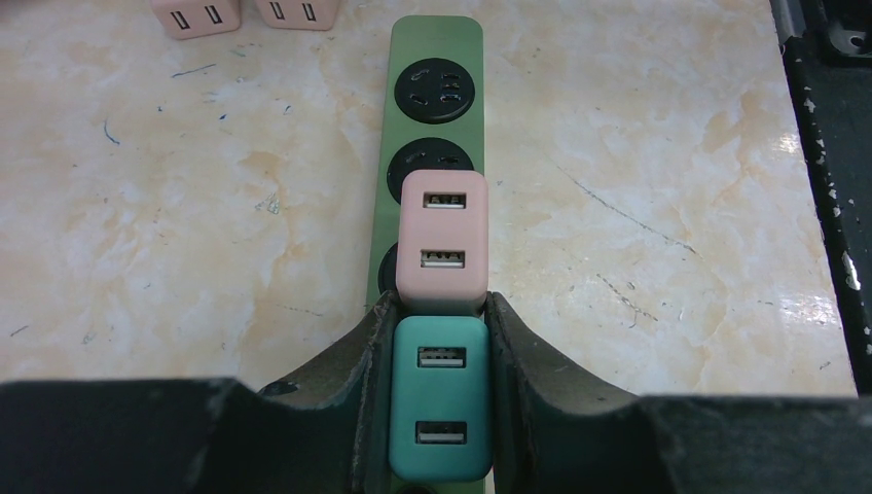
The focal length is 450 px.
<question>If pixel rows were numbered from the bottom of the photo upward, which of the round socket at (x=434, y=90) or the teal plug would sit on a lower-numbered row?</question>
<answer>the teal plug</answer>
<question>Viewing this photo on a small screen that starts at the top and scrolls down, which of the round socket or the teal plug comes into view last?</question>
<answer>the teal plug</answer>
